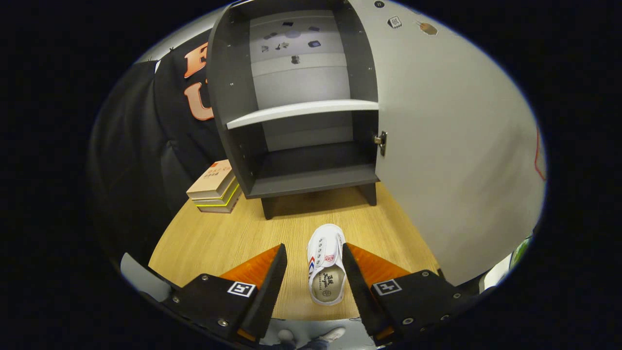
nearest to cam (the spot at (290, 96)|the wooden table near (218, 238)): the wooden table near (218, 238)
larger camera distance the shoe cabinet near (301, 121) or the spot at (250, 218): the shoe cabinet near (301, 121)
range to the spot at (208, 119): 687 millimetres
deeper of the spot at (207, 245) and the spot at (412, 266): the spot at (207, 245)
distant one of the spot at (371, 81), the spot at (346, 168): the spot at (346, 168)
